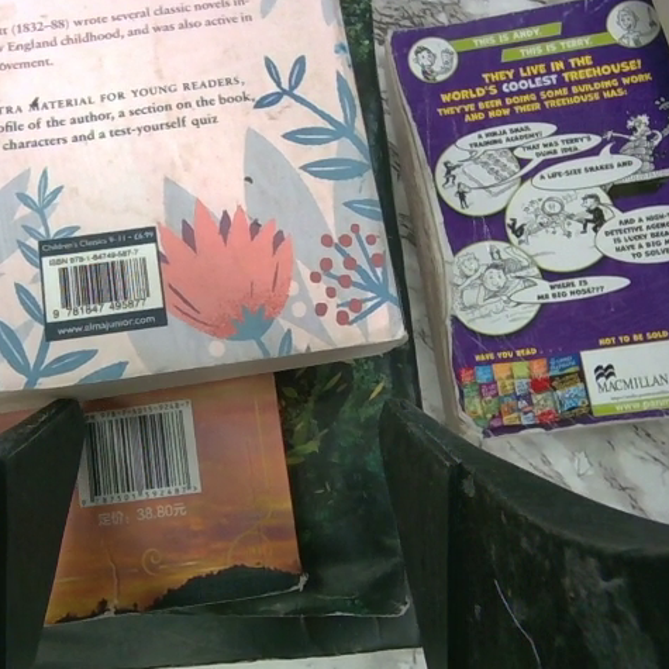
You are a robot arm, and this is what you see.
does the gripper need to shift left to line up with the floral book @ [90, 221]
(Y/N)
Y
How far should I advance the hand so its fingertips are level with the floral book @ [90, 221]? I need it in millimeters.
24
